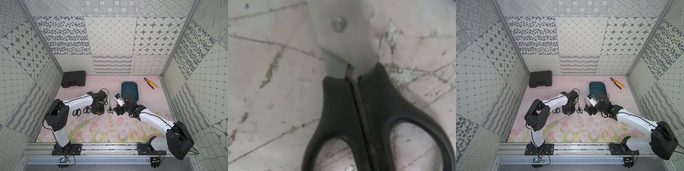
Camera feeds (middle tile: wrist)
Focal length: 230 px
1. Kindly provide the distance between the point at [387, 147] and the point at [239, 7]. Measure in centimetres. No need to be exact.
7 cm
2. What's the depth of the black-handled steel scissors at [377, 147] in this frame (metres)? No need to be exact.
0.09 m
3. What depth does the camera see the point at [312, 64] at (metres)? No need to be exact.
0.09 m
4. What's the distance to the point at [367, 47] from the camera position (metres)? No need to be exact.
0.09 m
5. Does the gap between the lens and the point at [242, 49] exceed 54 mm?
Yes
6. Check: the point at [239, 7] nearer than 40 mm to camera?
No
